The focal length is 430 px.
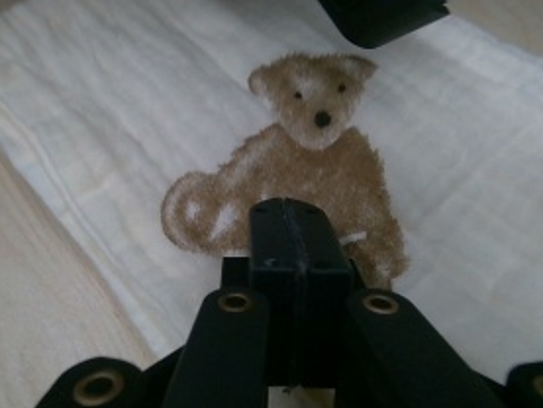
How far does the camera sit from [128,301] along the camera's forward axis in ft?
0.383

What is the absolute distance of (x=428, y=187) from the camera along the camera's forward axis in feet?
0.407

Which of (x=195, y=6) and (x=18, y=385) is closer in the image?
(x=18, y=385)

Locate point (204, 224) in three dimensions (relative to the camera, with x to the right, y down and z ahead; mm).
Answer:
(-20, 6, 125)

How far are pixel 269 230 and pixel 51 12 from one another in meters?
0.159

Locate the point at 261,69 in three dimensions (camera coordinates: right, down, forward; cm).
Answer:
(-0.4, -4.7, 14.9)

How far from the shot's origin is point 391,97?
0.139 m

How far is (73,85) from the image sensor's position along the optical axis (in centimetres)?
15.6

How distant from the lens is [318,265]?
0.242 feet

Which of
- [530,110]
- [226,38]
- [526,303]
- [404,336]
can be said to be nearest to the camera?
[404,336]

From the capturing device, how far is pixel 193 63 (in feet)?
0.507

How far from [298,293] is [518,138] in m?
0.093

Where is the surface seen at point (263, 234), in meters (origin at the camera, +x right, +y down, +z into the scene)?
(-0.002, 0.006, 0.084)

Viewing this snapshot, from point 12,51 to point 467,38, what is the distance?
0.174m

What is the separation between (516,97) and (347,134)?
5.2cm

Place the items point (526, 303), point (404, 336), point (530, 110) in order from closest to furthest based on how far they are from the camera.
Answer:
point (404, 336) → point (526, 303) → point (530, 110)

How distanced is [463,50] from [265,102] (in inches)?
2.66

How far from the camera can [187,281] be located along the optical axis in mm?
118

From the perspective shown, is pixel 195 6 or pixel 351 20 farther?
pixel 195 6

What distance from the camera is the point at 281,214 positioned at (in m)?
0.093

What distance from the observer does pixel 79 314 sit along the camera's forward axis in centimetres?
11.6

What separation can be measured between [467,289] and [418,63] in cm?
7.5

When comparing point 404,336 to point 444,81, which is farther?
point 444,81
